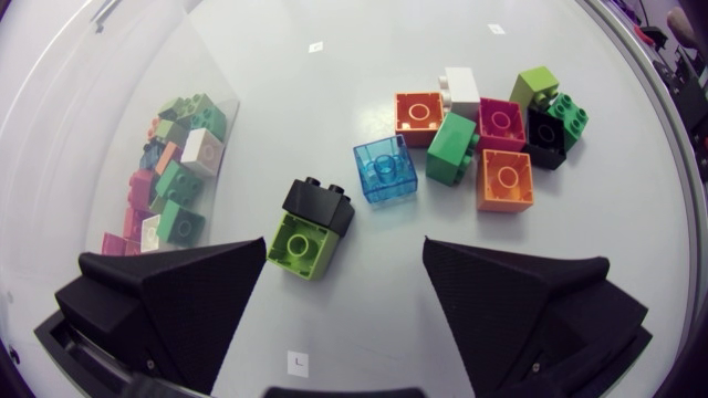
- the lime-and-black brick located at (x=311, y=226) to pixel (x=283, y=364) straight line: 99 mm.
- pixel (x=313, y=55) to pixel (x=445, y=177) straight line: 180 mm.
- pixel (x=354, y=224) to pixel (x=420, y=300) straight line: 63 mm.
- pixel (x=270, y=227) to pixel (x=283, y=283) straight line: 42 mm.
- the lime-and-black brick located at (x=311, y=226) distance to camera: 145 mm.
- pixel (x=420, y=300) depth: 129 mm.
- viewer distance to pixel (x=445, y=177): 142 mm.
